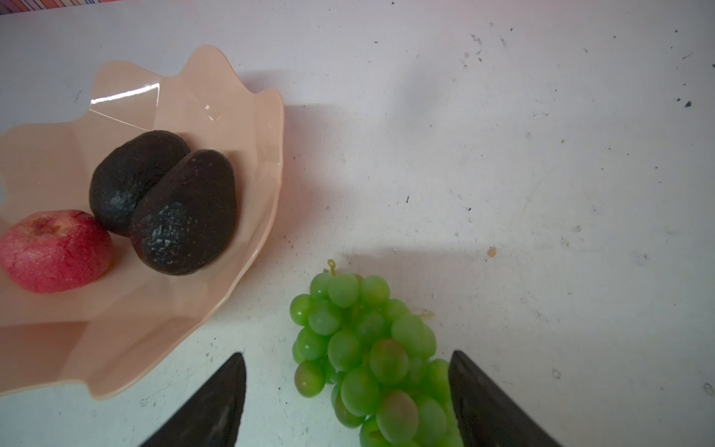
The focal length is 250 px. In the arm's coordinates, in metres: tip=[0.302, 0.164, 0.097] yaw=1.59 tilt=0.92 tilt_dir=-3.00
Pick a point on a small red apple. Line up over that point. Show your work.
Small red apple: at (56, 249)
Spot straight below the gripper: (353, 360)
Gap right in the picture ≈ -0.200 m
Gap up in the picture ≈ 0.063 m
Picture right, in the arm's axes = (cos(yaw), sin(yaw)) = (cos(1.59), sin(1.59)) = (-0.019, 1.000)
Picture up, in the arm's axes = (-sin(yaw), cos(yaw)) = (-1.000, -0.019)
Move = gap right · picture right + gap up · picture up = -0.200 · (-0.019, 1.000) + 0.063 · (-1.000, -0.019) = (-0.059, -0.201) m
New position = tip + move = (0.302, 0.164) + (-0.059, -0.201) = (0.243, -0.037) m
Length of the move = √((-0.059)² + (-0.201)²) = 0.209 m
Lined up to begin with (within 0.02 m)? 0.209 ≥ 0.02, so no
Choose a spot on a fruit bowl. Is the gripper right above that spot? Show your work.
Fruit bowl: at (95, 334)
Spot straight below the gripper: (353, 360)
Gap right in the picture ≈ -0.179 m
Gap up in the picture ≈ 0.014 m
Picture right, in the arm's axes = (cos(yaw), sin(yaw)) = (cos(1.59), sin(1.59)) = (-0.019, 1.000)
Picture up, in the arm's axes = (-sin(yaw), cos(yaw)) = (-1.000, -0.019)
Move = gap right · picture right + gap up · picture up = -0.179 · (-0.019, 1.000) + 0.014 · (-1.000, -0.019) = (-0.011, -0.179) m
New position = tip + move = (0.302, 0.164) + (-0.011, -0.179) = (0.291, -0.015) m
Length of the move = √((-0.011)² + (-0.179)²) = 0.179 m
Lined up (within 0.02 m)? 0.179 ≥ 0.02, so no
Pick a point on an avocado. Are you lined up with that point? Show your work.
Avocado: at (140, 162)
Spot straight below the gripper: (353, 360)
Gap right in the picture ≈ -0.166 m
Gap up in the picture ≈ 0.130 m
Picture right, in the arm's axes = (cos(yaw), sin(yaw)) = (cos(1.59), sin(1.59)) = (-0.019, 1.000)
Picture up, in the arm's axes = (-sin(yaw), cos(yaw)) = (-1.000, -0.019)
Move = gap right · picture right + gap up · picture up = -0.166 · (-0.019, 1.000) + 0.130 · (-1.000, -0.019) = (-0.127, -0.168) m
New position = tip + move = (0.302, 0.164) + (-0.127, -0.168) = (0.175, -0.004) m
Length of the move = √((-0.127)² + (-0.168)²) = 0.211 m
Lined up (within 0.02 m)? 0.211 ≥ 0.02, so no
